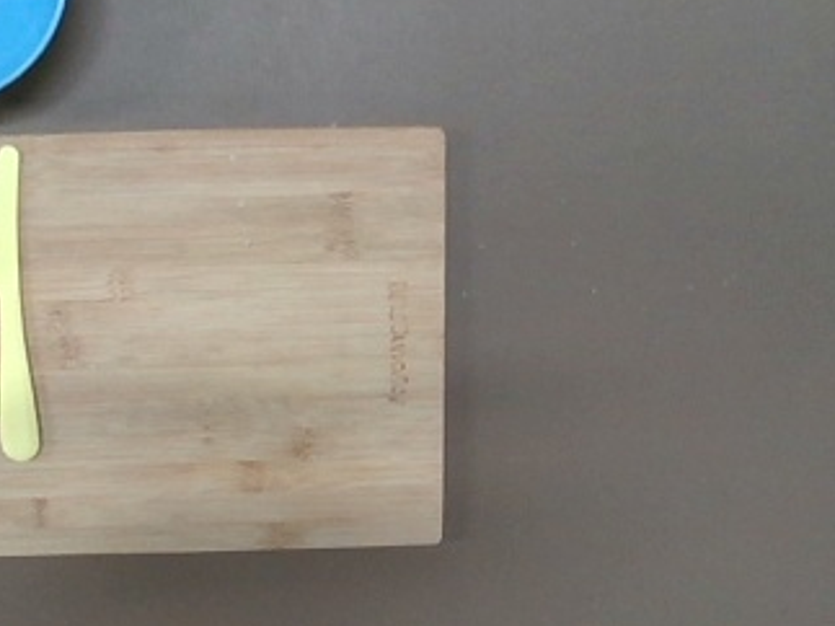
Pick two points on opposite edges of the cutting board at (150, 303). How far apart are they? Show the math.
Real size ≈ 23.6 cm
Endpoints: (148, 134), (155, 553)
Size in the image = √((155 - 148)² + (553 - 134)²) = 419 px
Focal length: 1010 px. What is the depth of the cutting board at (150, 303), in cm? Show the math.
Depth = focal length × real size / size in the image = 1010 × 23.6 / 419 = 56.9 cm
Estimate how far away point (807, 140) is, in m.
0.557
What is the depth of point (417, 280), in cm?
55.2
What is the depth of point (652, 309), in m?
0.571
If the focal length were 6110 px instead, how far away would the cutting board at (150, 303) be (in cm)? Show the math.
Depth = focal length × real size / size in the image = 6110 × 23.6 / 419 = 344.1 cm
